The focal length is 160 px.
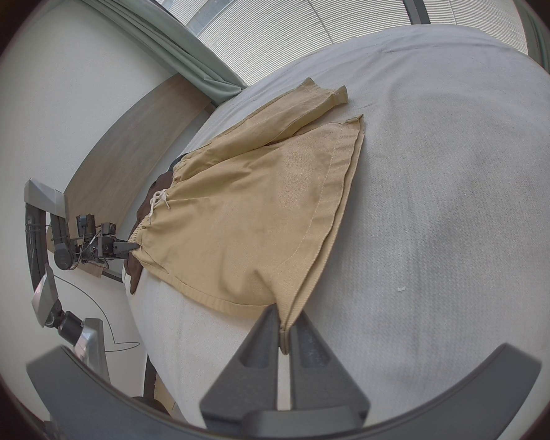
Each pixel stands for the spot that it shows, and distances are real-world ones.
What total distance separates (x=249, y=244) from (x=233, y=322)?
7.7cm

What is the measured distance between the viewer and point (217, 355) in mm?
125

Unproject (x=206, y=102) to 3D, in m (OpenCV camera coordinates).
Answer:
(-0.585, -0.985, 1.112)

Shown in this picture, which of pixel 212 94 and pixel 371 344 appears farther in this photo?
pixel 212 94

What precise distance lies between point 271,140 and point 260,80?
101.6cm

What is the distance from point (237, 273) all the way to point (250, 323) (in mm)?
46

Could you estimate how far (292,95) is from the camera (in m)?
0.317

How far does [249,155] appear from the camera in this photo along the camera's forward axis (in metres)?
0.234

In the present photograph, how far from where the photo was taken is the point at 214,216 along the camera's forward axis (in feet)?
0.715

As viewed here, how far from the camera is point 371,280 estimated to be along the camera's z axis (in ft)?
0.293

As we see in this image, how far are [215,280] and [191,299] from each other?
6.6 centimetres

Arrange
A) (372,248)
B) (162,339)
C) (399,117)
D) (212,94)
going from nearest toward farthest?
(372,248), (399,117), (162,339), (212,94)

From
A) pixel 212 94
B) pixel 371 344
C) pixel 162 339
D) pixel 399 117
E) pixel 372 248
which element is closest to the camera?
pixel 371 344

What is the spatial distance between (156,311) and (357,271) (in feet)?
1.116

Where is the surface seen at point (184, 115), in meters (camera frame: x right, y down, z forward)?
(-0.686, -0.783, 0.990)

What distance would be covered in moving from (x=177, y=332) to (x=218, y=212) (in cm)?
18.1

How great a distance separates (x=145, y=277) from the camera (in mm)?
348

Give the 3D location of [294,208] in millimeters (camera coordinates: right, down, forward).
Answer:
(17, -10, 141)

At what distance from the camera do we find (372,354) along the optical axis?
66 mm

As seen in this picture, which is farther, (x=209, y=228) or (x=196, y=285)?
(x=209, y=228)

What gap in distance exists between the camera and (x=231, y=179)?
0.232 metres

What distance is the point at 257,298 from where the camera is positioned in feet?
0.378

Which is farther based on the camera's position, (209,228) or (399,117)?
(209,228)
